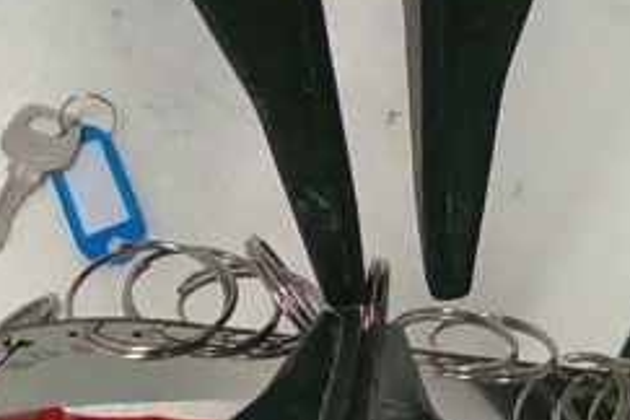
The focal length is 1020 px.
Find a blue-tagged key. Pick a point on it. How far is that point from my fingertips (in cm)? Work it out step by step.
Where the fingertips would meet: pixel (362, 341), depth ≈ 14.9 cm
Blue-tagged key: pixel (94, 187), depth ≈ 32.7 cm
Ahead = object depth − fingertip depth = 32.7 − 14.9 = 17.8 cm
Right of the fingertips ≈ -9.2 cm
Down from the fingertips ≈ -2.9 cm
Straight-line distance = √(ahead² + right² + down²) = √(17.8² + (-9.2)² + (-2.9)²) = 20.2 cm
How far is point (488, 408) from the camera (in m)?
0.186
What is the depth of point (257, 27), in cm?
11.1
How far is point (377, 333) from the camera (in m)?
0.136
